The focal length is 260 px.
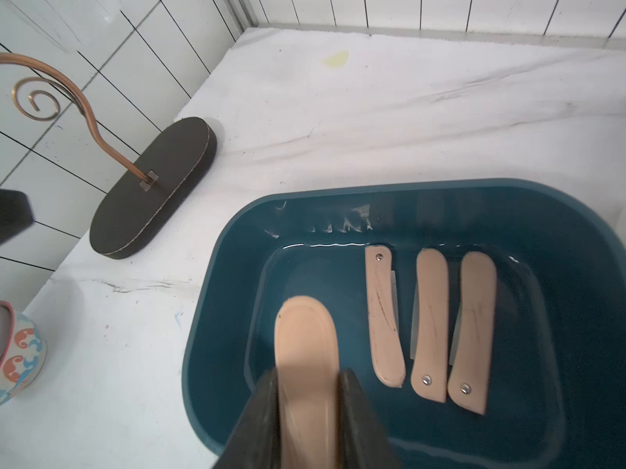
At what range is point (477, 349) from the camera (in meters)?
0.17

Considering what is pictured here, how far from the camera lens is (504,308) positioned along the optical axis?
0.18 m

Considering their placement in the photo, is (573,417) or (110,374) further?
(110,374)

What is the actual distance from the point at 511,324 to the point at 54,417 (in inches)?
17.15

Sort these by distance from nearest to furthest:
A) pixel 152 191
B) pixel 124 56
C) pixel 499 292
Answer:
pixel 499 292, pixel 152 191, pixel 124 56

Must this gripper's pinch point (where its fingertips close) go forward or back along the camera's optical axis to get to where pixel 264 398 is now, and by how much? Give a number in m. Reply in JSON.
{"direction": "back", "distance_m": 0.017}

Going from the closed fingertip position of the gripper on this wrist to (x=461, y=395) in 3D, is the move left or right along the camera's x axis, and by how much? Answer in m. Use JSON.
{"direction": "right", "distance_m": 0.094}

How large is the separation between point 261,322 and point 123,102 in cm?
41.5

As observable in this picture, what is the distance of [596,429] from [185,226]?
1.213 ft

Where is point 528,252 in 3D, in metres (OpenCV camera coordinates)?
(0.144, 0.011, 0.178)

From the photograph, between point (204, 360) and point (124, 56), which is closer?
point (204, 360)

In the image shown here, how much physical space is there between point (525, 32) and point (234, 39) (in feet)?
1.56

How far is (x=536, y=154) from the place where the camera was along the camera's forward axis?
227 millimetres

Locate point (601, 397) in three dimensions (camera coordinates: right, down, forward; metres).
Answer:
(0.139, 0.073, 0.129)

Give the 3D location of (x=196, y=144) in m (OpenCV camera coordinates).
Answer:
(-0.159, -0.115, 0.358)

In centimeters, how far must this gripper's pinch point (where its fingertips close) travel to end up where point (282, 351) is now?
1.5

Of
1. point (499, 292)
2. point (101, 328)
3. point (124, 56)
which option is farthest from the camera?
point (124, 56)

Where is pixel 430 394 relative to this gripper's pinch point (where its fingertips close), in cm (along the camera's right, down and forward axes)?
(7.6, 4.6, 7.6)

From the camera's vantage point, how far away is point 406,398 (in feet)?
0.60

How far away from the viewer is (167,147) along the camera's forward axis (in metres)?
0.38

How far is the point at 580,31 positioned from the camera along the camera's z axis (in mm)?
270

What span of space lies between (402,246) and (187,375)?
18.3 cm

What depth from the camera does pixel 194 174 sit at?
1.128 feet

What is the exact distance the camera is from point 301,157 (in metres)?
0.31

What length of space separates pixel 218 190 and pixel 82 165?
0.817 ft

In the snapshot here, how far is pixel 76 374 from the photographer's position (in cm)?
28.9

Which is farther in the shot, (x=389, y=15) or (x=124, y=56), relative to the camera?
(x=124, y=56)
